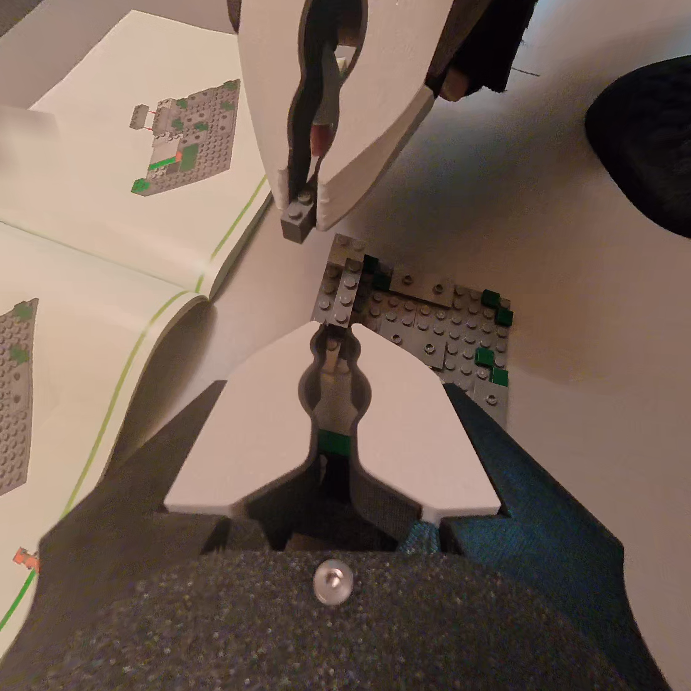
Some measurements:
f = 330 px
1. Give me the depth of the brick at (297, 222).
0.120m
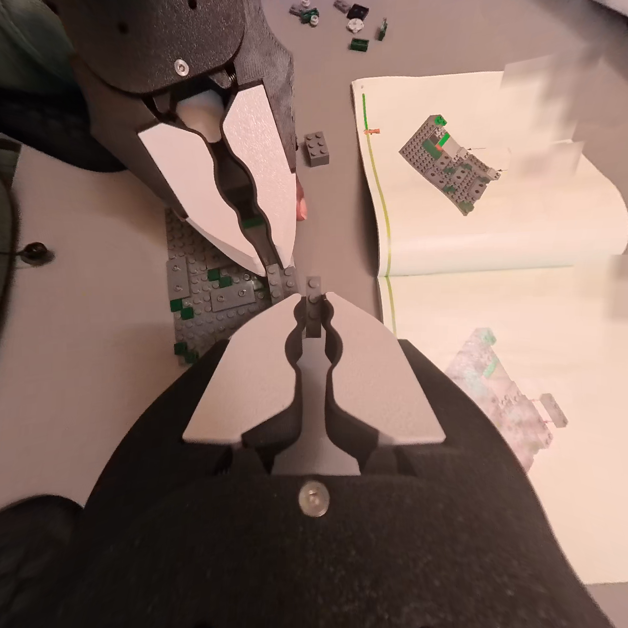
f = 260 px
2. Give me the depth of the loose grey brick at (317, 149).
0.216m
